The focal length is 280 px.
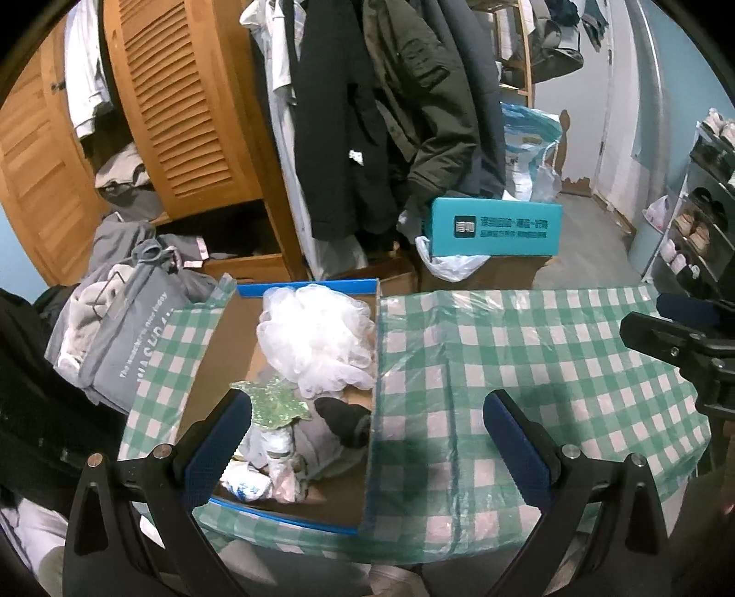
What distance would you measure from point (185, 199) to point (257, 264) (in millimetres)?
337

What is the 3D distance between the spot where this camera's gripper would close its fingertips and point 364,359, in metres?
0.194

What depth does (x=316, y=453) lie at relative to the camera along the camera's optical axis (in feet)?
0.930

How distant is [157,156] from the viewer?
575mm

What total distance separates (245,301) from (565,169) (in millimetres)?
1941

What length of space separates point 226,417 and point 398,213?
670mm

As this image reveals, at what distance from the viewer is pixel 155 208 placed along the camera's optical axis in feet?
2.576

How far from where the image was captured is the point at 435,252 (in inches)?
24.35

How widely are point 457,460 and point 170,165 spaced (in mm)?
973

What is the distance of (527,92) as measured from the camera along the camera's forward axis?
52.8cm

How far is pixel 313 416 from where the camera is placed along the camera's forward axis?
31.5 cm

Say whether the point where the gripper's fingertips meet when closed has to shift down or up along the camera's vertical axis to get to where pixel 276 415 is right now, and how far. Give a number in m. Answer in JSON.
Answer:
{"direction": "down", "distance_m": 0.087}

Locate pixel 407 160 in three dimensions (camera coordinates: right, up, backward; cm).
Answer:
(9.8, 35.8, -60.2)

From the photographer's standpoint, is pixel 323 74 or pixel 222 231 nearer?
pixel 323 74

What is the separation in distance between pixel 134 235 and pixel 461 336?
0.923 m

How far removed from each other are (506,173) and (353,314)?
1.755 ft

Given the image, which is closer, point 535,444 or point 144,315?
point 535,444

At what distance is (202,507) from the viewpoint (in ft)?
0.887

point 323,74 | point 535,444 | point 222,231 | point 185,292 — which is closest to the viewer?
point 535,444

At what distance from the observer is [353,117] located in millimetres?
525

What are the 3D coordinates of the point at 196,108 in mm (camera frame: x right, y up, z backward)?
(-434, 516, -485)

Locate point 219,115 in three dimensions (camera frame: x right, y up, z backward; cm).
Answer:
(-36.6, 48.5, -51.1)

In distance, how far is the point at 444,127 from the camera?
46.8 centimetres

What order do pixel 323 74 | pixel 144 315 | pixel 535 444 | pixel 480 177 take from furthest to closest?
pixel 480 177
pixel 144 315
pixel 323 74
pixel 535 444

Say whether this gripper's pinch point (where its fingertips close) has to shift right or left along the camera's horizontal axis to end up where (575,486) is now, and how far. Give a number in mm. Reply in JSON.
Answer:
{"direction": "right", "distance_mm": 55}

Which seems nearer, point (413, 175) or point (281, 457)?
point (281, 457)

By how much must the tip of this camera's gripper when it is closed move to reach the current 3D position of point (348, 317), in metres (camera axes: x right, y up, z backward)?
(-0.020, 0.026, -0.189)
